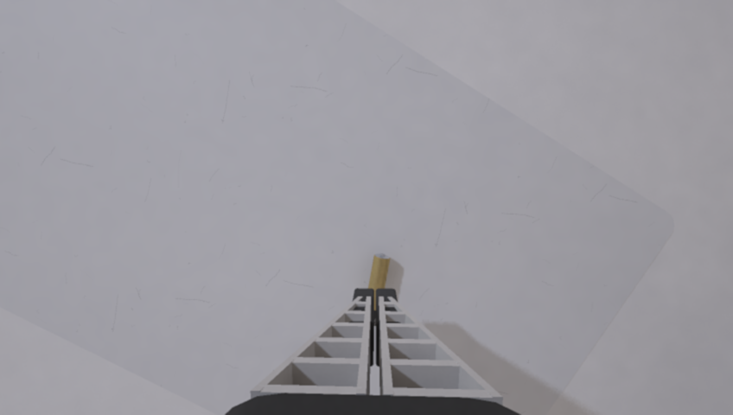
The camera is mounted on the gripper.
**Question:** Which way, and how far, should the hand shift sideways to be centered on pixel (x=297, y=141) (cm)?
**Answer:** Left by 4.8cm.

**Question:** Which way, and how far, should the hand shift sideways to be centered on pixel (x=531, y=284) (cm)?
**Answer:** Right by 10.4cm.

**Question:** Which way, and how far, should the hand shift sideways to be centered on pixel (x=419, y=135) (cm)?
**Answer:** Right by 2.7cm.

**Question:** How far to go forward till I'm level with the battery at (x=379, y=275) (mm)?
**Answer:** 26mm.

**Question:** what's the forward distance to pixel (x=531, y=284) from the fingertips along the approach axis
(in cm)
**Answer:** 4.2cm.

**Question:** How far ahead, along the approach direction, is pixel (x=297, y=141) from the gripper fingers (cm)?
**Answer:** 3.5cm.

